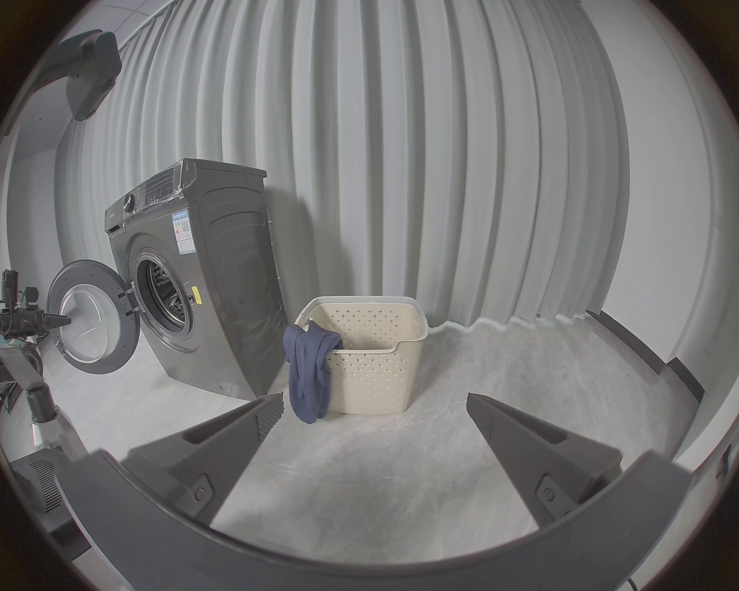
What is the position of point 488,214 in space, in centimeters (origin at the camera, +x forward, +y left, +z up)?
(82.3, -56.1, 37.9)

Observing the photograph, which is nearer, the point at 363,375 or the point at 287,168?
the point at 363,375

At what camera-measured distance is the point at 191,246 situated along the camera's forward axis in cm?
39.3

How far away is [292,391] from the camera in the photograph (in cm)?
53.4

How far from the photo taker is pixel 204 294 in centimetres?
45.1

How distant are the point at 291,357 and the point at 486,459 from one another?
674mm

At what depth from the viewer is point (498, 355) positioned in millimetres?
882

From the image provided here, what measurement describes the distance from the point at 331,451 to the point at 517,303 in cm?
127.3

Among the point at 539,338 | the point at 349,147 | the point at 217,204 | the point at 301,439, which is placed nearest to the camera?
the point at 217,204

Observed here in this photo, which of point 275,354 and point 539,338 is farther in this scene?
point 539,338

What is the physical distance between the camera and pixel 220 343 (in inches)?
20.74

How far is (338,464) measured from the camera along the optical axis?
486 millimetres

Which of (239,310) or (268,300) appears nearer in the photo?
(239,310)

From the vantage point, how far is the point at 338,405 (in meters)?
0.630

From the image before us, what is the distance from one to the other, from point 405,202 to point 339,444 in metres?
0.961

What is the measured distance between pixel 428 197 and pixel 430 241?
21.0cm

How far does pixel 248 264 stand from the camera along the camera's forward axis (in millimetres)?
622

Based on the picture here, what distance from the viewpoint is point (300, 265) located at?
1015mm

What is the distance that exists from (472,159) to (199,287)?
3.816 feet

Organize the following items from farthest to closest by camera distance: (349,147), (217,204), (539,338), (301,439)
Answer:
(539,338) → (349,147) → (301,439) → (217,204)

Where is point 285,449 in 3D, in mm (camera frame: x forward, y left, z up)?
(518, 274, -502)

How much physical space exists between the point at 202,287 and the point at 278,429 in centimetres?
53.0

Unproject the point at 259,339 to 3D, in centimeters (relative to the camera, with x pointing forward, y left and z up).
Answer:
(69.3, 41.7, -16.9)
